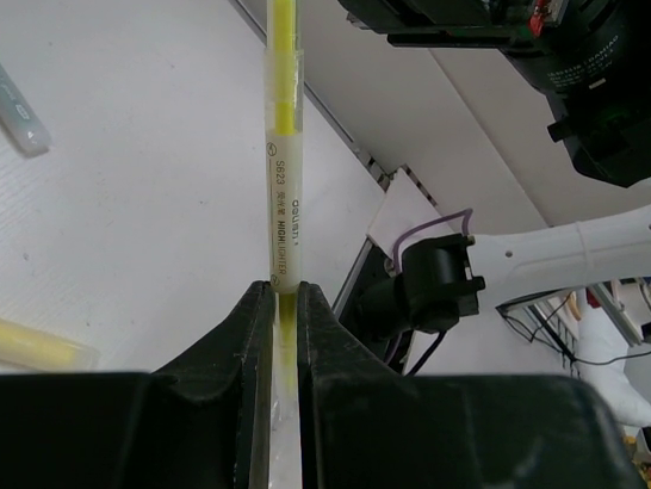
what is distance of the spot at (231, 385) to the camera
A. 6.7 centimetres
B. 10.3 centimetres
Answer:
A
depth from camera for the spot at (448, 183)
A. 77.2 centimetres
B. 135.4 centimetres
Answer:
A
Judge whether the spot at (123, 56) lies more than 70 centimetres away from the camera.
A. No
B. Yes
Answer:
A
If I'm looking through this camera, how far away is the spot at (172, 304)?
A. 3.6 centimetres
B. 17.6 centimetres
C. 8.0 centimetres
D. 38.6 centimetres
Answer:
D
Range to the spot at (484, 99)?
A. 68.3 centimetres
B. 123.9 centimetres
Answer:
A
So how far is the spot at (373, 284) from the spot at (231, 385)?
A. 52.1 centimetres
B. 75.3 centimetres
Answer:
A
